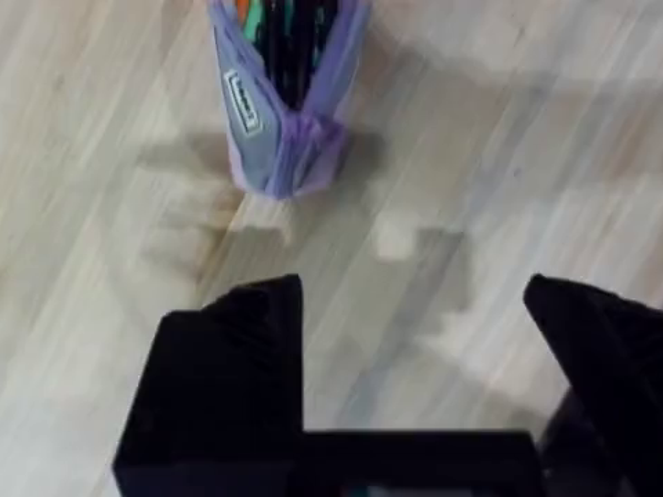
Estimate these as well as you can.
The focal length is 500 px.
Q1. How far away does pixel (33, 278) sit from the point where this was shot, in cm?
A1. Looks like 34.6 centimetres.

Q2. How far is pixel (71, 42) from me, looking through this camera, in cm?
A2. Maybe 33.2 centimetres.

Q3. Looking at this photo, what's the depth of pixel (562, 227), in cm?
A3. It's 38.9 centimetres away.

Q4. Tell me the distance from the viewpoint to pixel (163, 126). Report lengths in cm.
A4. Looks like 34.6 centimetres.

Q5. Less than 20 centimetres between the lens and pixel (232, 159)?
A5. No

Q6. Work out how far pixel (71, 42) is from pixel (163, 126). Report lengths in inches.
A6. 3.2 inches or so.

